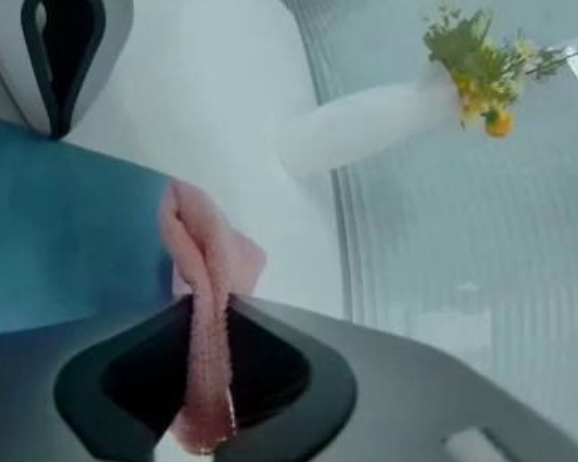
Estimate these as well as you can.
**Please estimate how far pixel (260, 207) lies from pixel (150, 148). I need it in centimetres.**
15.1 cm

**depth of pixel (158, 190)
I need it in centimetres.**
16.8 cm

**Depth-wise, pixel (185, 19) or pixel (120, 105): which comes first?**
pixel (120, 105)

**Distance, pixel (261, 164) to pixel (158, 190)? I need it in centimetres.**
16.6 cm

**Say the depth of pixel (150, 148). I need it in centimetres.**
17.1 cm

**Give me the range from the camera to pixel (261, 164). I need it in centimetres.**
30.8 cm

**Is distance camera to pixel (260, 207) smaller than 49 cm? (Y/N)**
Y

